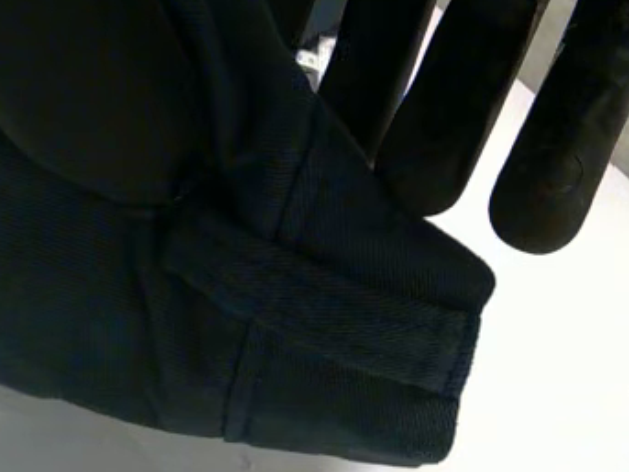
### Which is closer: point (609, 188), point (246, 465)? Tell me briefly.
Should be point (246, 465).

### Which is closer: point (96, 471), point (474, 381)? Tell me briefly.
Should be point (96, 471).

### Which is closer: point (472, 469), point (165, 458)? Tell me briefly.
Should be point (165, 458).

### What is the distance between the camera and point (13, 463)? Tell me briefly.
The camera is 14.9 centimeters from point (13, 463).

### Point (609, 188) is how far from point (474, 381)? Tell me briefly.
About 34.7 centimeters.

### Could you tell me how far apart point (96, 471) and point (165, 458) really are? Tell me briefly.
Best guess: 1.7 centimeters.

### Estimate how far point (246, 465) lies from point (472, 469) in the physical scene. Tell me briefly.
Approximately 8.1 centimeters.

